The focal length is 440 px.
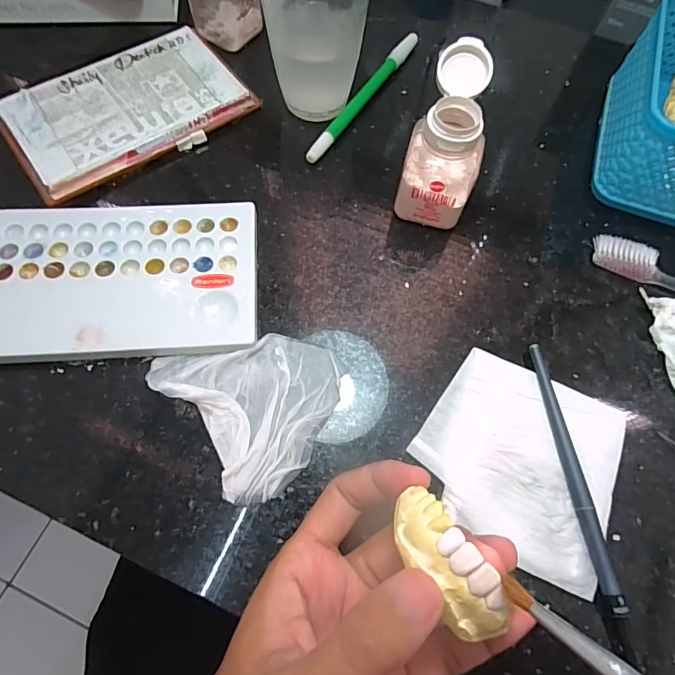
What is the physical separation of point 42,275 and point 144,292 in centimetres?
5.8

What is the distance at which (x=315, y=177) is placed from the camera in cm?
29.3

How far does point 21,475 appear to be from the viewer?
0.705 ft

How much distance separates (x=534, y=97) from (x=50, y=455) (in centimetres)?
38.8

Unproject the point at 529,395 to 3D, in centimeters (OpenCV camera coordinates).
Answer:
(10.3, 3.1, 23.8)

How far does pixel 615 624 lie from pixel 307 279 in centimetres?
22.6

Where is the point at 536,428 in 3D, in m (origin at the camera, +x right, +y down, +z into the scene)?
(0.104, 0.048, 0.232)

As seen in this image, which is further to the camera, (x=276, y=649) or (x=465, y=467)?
(x=465, y=467)

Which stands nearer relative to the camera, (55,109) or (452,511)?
(452,511)

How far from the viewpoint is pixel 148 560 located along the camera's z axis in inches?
8.00

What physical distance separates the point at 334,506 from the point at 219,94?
0.893 feet

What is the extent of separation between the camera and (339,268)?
0.266 m

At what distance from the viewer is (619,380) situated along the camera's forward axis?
0.246 meters

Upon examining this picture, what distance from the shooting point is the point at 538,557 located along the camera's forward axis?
0.671ft

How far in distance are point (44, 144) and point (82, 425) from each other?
0.180 meters

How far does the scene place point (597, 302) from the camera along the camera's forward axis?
0.264 m

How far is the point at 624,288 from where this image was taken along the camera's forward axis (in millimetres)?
267

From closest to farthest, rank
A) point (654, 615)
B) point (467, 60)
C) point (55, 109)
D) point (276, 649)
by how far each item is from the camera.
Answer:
point (276, 649), point (654, 615), point (467, 60), point (55, 109)

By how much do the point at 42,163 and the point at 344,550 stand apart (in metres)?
0.281

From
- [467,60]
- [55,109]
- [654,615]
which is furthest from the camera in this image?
[55,109]

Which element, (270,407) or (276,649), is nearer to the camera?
(276,649)

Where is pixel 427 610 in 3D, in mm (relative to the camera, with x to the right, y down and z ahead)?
(27, 83, 134)

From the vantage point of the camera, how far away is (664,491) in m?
0.223
